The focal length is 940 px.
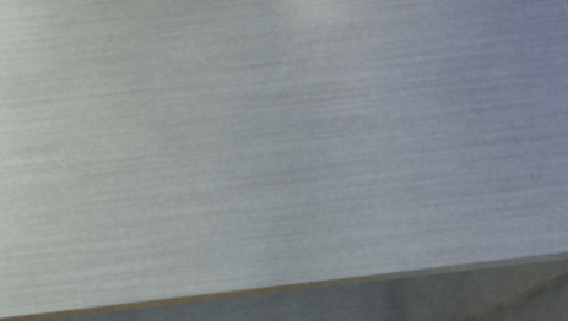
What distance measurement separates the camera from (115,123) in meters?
0.213

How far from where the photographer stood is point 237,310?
1.620 feet

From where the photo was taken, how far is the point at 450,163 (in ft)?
0.700

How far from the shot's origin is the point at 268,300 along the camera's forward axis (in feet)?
1.626

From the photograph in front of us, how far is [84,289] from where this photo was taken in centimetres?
20.2

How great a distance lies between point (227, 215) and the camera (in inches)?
8.19

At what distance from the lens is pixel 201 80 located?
21.6 cm

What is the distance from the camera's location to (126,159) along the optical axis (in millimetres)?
210
